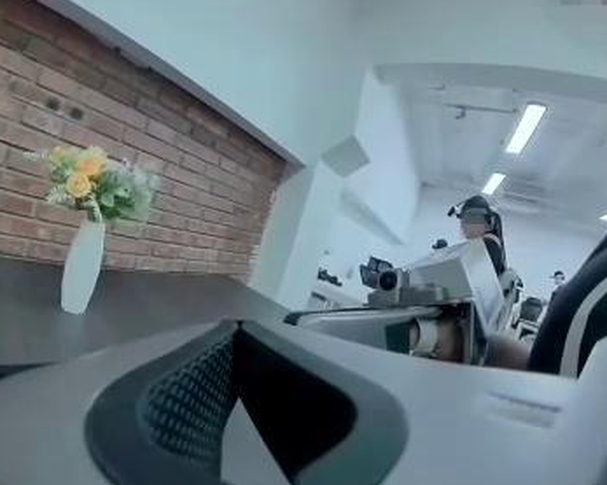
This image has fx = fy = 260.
**Estimate how far pixel (392,100) lies from pixel (265,238) in the physical scene. (in metres) Leave out the unit.**
2.48

**What's the depth to pixel (441,210)? (in metres) Leave out the unit.**
5.76

**Of pixel (392,100) and pixel (424,65), which lies nearer to the camera?**
pixel (424,65)

**Could you figure out which of pixel (221,0) and pixel (238,198) is farther away?**
pixel (238,198)

**Does pixel (265,238) or pixel (445,140) sit farther from the camera?**
pixel (445,140)

